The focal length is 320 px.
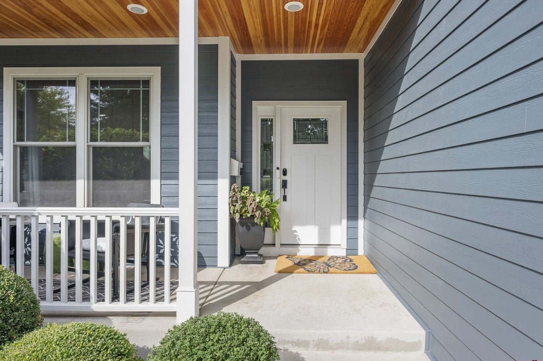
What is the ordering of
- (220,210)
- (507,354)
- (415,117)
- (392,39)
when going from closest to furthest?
(507,354)
(415,117)
(392,39)
(220,210)

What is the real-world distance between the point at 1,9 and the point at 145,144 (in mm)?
1740

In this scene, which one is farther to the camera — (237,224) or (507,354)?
(237,224)

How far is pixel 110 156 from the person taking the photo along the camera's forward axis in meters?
3.70

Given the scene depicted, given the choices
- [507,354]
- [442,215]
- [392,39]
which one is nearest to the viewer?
[507,354]

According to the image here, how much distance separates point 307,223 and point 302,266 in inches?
33.0

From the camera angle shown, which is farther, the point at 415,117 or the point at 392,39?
the point at 392,39

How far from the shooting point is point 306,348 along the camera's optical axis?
2088 millimetres

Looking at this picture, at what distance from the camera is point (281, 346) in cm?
209

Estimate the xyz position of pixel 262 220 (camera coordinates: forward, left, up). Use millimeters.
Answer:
(3639, 99, -459)

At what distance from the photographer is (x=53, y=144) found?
12.1ft

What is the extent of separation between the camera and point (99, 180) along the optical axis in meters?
3.70

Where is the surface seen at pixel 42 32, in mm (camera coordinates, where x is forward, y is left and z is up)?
(3524, 2512, 1633)

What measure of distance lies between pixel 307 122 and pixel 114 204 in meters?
2.62

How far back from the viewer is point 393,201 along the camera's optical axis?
2846 millimetres

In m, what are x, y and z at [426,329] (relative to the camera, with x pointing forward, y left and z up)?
(2.05, -1.02, -0.98)

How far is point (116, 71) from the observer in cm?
368

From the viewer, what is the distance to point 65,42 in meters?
3.69

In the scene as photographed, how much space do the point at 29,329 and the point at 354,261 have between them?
303cm

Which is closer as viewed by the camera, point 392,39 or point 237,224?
point 392,39

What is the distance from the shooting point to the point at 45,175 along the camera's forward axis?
12.2ft

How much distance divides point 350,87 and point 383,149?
130 centimetres

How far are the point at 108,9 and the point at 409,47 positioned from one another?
2.70m
